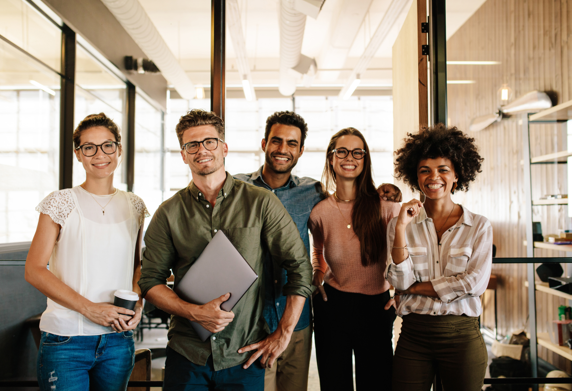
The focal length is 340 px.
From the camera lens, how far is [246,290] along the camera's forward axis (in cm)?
129

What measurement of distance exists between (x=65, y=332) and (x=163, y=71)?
1.92m

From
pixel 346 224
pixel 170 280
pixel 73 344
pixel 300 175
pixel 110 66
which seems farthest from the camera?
pixel 300 175

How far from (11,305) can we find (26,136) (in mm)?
1242

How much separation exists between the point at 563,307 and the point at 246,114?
708cm

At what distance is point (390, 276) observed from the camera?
151 centimetres

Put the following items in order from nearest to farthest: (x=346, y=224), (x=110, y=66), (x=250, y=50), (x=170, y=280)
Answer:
(x=346, y=224) → (x=170, y=280) → (x=110, y=66) → (x=250, y=50)

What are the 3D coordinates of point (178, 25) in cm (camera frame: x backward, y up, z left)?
(-231, 116, 74)

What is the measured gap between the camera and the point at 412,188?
1930 millimetres

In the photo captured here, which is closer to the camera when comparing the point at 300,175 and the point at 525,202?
the point at 525,202

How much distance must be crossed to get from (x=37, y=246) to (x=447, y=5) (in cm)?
256

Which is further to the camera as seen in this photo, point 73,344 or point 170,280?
point 170,280

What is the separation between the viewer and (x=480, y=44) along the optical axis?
9.33ft

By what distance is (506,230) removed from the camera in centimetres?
269

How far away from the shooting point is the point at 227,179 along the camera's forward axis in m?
1.44

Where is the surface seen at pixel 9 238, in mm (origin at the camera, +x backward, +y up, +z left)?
(-2291, -293, 1886)

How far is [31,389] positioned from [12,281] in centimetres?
76

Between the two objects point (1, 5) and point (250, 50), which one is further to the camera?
point (250, 50)

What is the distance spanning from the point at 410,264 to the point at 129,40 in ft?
8.62

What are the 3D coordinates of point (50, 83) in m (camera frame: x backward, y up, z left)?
(-2.77, 0.92, 1.94)

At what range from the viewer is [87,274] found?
1.40 m

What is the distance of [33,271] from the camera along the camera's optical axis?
135 centimetres

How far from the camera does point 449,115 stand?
2.99 metres
